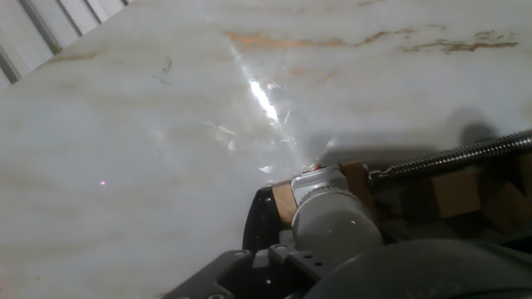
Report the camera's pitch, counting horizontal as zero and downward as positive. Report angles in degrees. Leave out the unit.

86

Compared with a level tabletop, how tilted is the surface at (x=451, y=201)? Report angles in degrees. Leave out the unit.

2

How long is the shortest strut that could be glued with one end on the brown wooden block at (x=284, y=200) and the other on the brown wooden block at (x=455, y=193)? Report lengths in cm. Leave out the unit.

10

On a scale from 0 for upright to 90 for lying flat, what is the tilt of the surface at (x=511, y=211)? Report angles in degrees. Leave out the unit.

85

